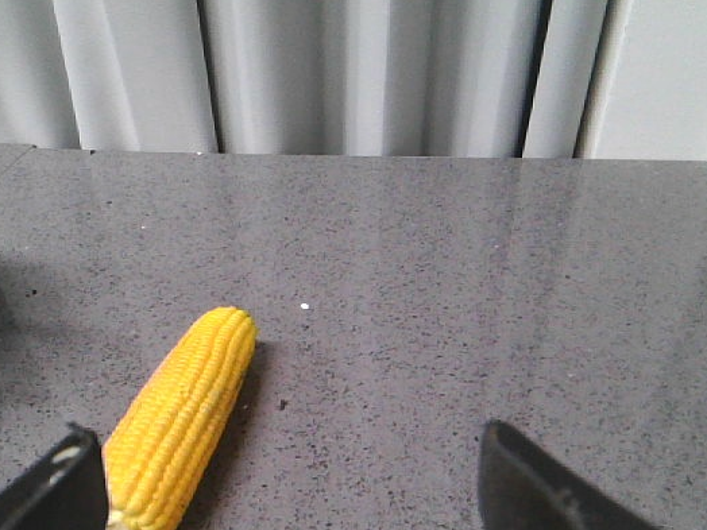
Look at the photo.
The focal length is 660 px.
- Does the end effector have to travel left to line up with the corn?
- yes
- After going 0.1 m forward, am I still short of the corn?
- yes
